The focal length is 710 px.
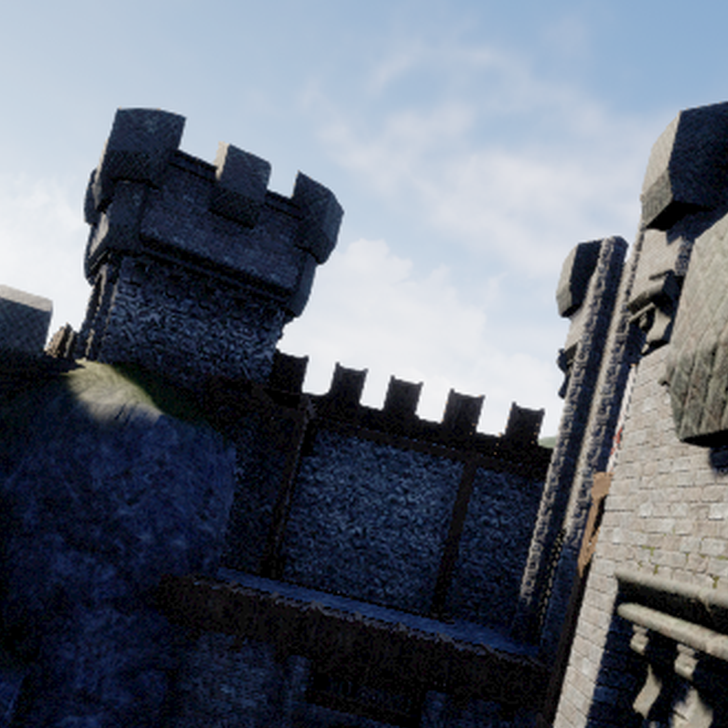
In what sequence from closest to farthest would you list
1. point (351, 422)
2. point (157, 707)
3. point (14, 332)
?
point (157, 707), point (14, 332), point (351, 422)

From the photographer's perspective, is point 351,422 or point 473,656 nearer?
point 473,656

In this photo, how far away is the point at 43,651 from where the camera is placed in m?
13.5

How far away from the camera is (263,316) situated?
21.8 meters

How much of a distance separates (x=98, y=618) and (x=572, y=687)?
10.5 meters

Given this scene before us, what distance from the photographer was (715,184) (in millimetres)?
15102

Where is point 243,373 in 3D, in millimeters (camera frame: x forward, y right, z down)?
(21401, -3692, 422)

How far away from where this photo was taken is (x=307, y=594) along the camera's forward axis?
17.3 m

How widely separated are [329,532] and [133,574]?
27.1 feet

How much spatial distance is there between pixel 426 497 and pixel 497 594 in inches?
149

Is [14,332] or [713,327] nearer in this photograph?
[713,327]

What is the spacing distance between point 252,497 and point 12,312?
894cm

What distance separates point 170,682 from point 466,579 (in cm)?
1054

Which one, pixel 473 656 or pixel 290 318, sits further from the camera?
pixel 290 318

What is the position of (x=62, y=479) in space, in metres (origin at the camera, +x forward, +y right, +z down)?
(15.73, -7.02, 2.72)

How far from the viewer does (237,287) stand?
2114cm

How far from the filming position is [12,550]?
14.6 meters

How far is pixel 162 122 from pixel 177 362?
6.30 meters

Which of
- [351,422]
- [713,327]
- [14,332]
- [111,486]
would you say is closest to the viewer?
[713,327]

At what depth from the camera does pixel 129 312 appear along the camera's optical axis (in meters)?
19.9

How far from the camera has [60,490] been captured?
1556cm

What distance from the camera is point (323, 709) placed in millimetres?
14454

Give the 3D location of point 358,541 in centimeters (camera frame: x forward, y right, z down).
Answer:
(2200, -21, 576)
